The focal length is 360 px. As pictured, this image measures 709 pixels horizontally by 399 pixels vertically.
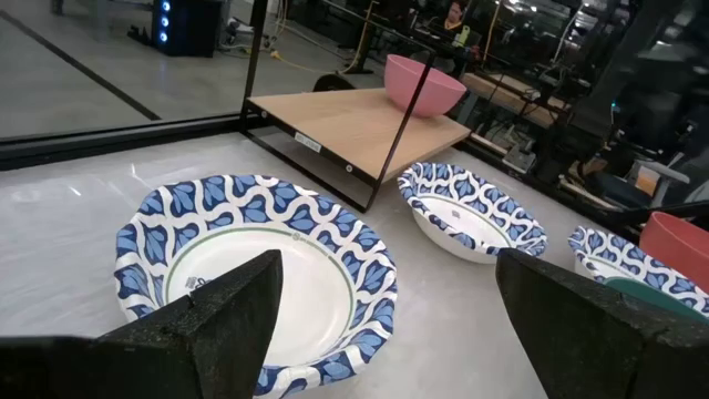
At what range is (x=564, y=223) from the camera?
1.944ft

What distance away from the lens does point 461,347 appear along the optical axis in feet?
0.945

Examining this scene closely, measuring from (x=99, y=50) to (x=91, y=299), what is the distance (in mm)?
3028

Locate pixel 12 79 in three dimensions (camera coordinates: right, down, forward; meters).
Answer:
(-1.785, -0.638, 1.838)

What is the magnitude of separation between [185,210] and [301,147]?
0.240 meters

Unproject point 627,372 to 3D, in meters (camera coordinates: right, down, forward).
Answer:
(0.047, 0.030, 0.062)

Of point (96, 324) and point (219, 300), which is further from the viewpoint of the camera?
point (96, 324)

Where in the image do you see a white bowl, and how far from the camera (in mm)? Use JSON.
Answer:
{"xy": [306, 290], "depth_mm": 271}

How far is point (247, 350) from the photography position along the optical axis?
81mm

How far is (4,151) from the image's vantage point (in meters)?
0.272

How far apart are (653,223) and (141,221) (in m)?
0.675

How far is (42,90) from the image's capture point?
185.0 centimetres

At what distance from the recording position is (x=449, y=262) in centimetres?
38.0

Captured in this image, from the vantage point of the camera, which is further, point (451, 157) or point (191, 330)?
point (451, 157)

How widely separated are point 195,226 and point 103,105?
215.0 cm

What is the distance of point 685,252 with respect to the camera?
0.495 meters

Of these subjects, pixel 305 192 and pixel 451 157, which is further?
pixel 451 157

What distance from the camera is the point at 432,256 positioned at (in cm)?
38.0
